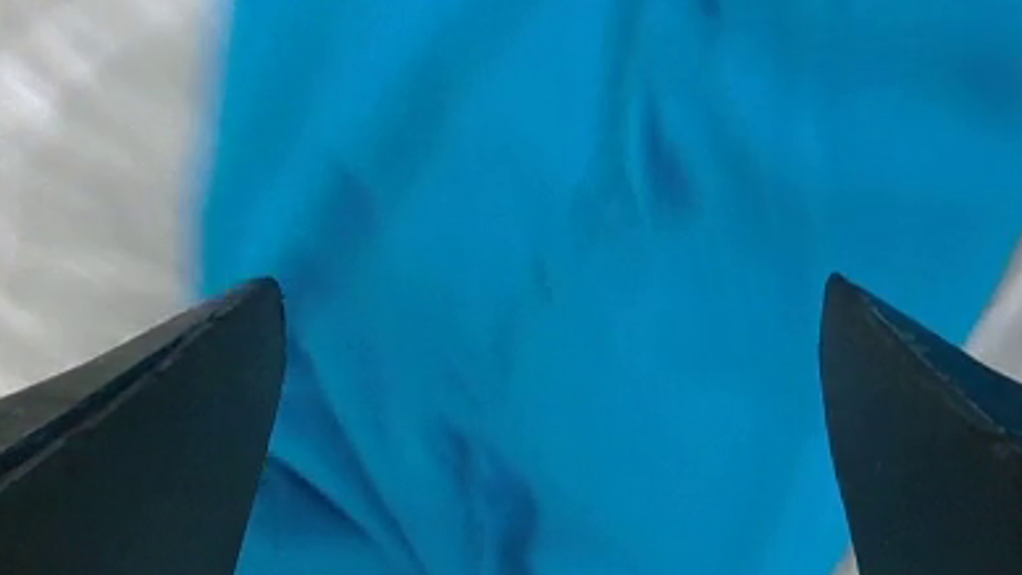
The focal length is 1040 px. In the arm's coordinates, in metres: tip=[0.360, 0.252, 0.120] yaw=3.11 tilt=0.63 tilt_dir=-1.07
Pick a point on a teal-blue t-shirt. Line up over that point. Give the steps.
Teal-blue t-shirt: at (718, 82)
Spot straight below the gripper: (714, 127)
Gap right in the image ≈ 0.001 m
Gap up in the image ≈ 0.010 m
Image right, in the arm's axes = (cos(yaw), sin(yaw)) = (cos(3.11), sin(3.11)) = (-1.000, 0.032)
Image up, in the arm's axes = (-sin(yaw), cos(yaw)) = (-0.032, -1.000)
Move = gap right · image right + gap up · image up = 0.001 · (-1.000, 0.032) + 0.010 · (-0.032, -1.000) = (-0.001, -0.010) m
New position = tip + move = (0.360, 0.252) + (-0.001, -0.010) = (0.359, 0.242) m
Length of the move = √((-0.001)² + (-0.010)²) = 0.010 m
Already lined up (within 0.02 m)? 0.010 < 0.02, so yes
